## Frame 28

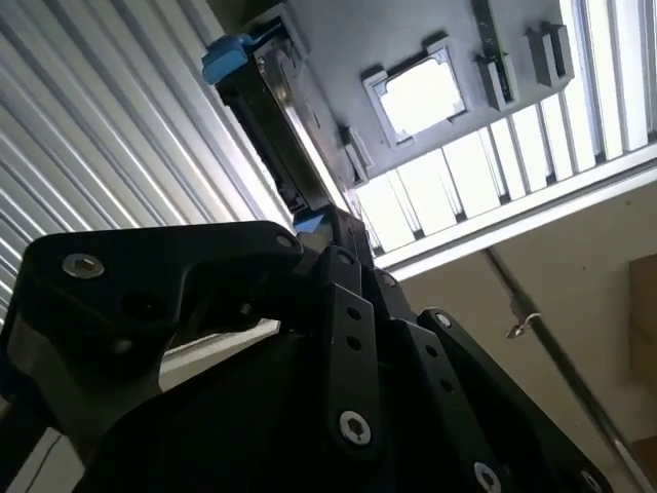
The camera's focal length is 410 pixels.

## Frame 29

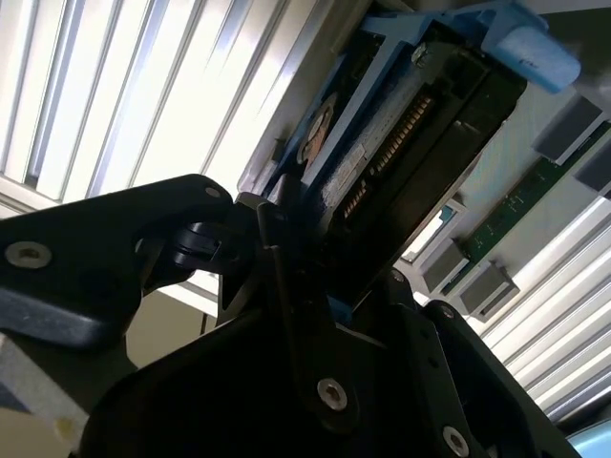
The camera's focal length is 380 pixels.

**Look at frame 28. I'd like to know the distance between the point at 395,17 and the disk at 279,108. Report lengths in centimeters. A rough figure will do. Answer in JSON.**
{"answer_cm": 16}

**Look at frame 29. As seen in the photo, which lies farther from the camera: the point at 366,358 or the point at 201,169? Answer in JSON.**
{"answer": "point at 201,169"}

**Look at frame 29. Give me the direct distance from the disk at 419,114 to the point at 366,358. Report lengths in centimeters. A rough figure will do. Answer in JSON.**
{"answer_cm": 6}

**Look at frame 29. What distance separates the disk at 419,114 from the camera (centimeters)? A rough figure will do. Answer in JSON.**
{"answer_cm": 10}

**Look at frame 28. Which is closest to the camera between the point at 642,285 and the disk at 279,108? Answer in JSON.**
{"answer": "disk at 279,108"}

